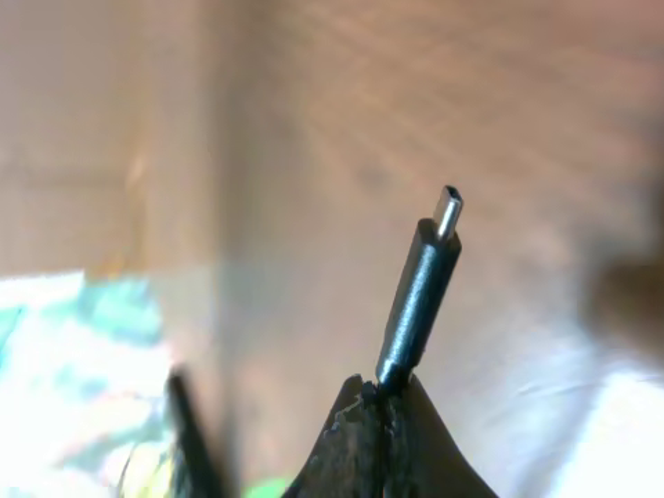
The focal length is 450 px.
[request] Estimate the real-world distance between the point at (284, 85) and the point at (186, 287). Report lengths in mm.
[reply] 343mm
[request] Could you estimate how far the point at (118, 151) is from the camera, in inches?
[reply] 31.0in
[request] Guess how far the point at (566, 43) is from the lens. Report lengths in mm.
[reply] 97mm
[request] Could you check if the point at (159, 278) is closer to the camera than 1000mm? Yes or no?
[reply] Yes
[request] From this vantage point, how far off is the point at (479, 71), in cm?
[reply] 12.1cm
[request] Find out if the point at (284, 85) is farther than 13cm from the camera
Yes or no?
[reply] Yes
